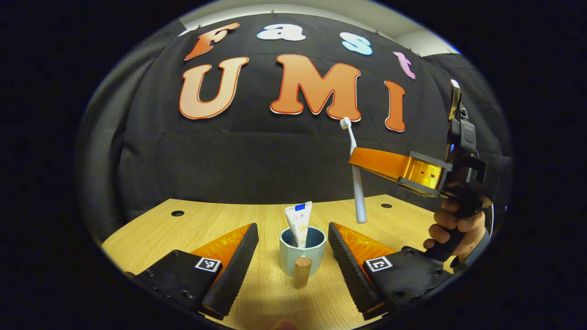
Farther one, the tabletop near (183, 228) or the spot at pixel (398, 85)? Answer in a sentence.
The spot at pixel (398, 85), it's more distant.
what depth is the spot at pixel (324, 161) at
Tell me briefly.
Close to 56.4cm.
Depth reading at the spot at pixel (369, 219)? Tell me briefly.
Around 44.5cm.
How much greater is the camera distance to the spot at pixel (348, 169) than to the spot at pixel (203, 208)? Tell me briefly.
Estimated 12.5cm.
